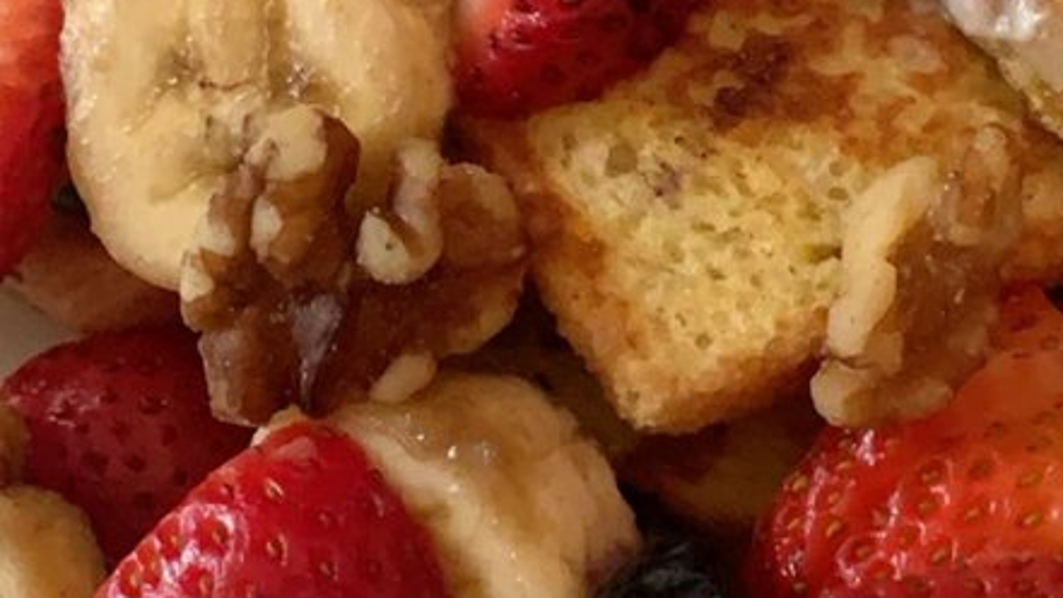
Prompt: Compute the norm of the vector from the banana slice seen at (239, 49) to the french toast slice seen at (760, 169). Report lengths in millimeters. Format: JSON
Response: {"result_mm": 41}

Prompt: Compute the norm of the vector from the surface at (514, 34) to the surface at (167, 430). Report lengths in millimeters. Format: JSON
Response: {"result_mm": 41}

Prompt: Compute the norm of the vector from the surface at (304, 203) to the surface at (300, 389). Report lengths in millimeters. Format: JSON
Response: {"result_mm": 15}

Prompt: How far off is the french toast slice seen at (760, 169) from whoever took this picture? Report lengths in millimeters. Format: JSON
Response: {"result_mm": 275}

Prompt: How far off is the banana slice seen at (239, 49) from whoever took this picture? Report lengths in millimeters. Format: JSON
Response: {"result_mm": 270}

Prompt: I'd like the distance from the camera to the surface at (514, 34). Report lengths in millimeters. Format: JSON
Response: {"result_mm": 269}

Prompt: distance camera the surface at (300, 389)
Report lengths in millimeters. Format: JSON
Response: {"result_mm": 266}

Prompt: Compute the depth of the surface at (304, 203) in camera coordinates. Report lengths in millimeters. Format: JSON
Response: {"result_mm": 263}

